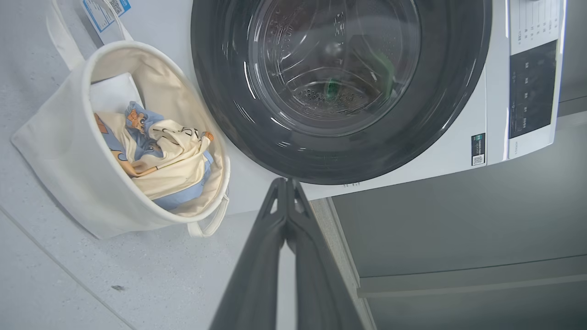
which of the spot at pixel 291,171 and the spot at pixel 251,21 does the camera see from farther away Answer: spot at pixel 291,171
Tell me how far into the scene the spot at pixel 312,74 sits, measured from the camera. Answer in millimeters. Number only. Answer: 465
In this photo, does the spot at pixel 208,60 lie less than 170 mm from the point the shot was taken from? Answer: no
